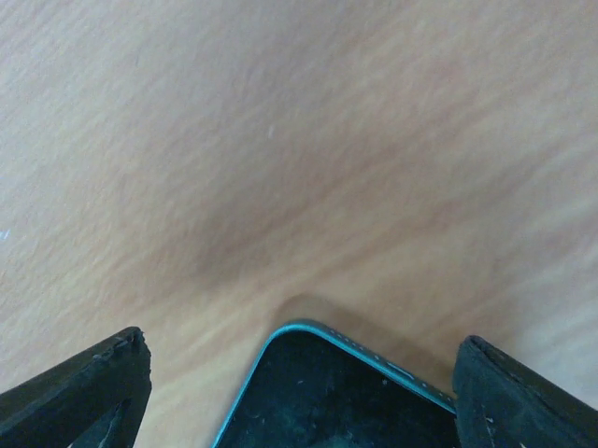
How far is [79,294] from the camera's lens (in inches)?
4.99

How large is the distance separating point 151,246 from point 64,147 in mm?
48

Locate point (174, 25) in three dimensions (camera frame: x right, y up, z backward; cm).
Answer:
(-3.9, 6.2, -11.4)

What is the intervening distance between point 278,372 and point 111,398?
0.143 ft

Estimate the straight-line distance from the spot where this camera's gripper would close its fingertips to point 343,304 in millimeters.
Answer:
17

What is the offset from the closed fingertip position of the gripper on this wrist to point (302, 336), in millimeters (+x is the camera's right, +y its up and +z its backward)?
(0, 1, -7)

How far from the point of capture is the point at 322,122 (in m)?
0.103

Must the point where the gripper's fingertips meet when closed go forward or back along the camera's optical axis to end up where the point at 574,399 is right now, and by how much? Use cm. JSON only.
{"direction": "back", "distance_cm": 3.2}

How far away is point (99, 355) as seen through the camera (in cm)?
7.5

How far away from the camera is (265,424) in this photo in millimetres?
106

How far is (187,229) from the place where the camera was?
11.5cm

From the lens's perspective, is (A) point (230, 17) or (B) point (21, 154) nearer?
(A) point (230, 17)

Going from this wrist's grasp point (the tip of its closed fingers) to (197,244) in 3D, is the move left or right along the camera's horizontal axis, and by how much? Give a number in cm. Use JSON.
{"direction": "left", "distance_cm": 3.3}

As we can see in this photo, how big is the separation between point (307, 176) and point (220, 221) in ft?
0.100

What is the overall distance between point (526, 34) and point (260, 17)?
0.234ft

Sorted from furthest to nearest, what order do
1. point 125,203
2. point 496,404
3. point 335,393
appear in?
point 125,203, point 335,393, point 496,404

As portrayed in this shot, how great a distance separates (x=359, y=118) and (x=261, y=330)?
0.068 metres

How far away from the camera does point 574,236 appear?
8.9 cm

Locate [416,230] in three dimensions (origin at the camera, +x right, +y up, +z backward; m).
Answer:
(0.032, -0.002, -0.098)

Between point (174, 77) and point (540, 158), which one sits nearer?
point (540, 158)

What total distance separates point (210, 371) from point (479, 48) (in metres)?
0.120

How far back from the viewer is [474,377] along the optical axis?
0.085 meters

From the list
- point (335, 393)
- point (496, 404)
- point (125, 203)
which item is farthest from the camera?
point (125, 203)

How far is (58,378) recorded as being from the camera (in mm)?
65

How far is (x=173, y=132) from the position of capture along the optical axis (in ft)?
0.377

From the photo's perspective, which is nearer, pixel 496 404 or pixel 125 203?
pixel 496 404

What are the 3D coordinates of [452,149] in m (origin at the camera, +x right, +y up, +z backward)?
(0.040, 0.019, -0.095)
